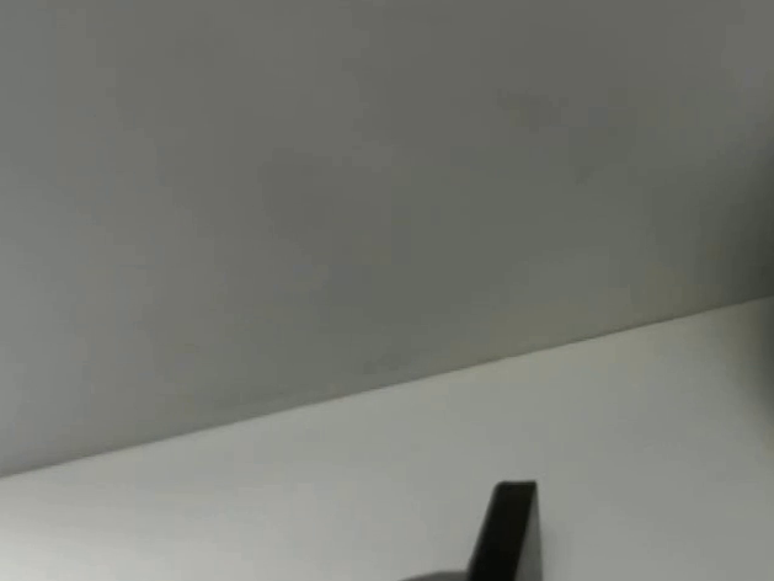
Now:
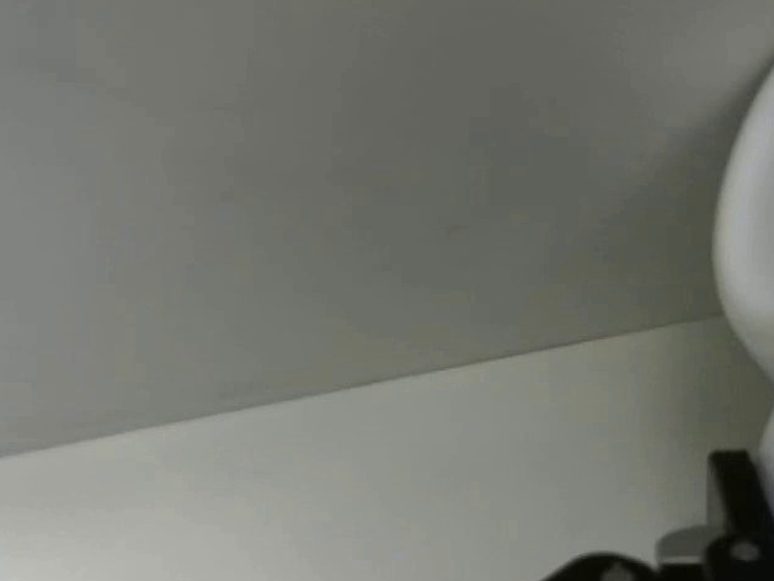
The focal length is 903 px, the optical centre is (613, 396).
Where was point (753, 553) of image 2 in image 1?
on the gripper
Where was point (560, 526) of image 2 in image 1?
[691, 494]
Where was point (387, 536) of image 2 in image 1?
hidden
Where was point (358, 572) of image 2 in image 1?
hidden
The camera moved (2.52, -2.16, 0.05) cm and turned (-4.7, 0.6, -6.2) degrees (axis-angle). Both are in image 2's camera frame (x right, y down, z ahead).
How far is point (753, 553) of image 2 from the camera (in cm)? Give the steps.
Match in image 1: it moves with the camera, so can't triangulate
Depth ≈ 12.6 cm
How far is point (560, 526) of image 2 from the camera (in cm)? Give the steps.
Match in image 1: (691, 494)
Lens distortion: small
Corrected for the turn = (691, 494) rotated by (4.7, -0.6, 6.2) degrees = (674, 427)
Shift in x = 674 - 560 = 114 px
Pixels from centre = 674 - 613 = 61 px
Depth = (focal length × move right - pixels from centre × move ahead) / shift = (903 × 2.52 - 61 × 0.05) / 114 = (2275.56 - 3.05) / 114 = 2272.51 / 114 = 19.9 cm
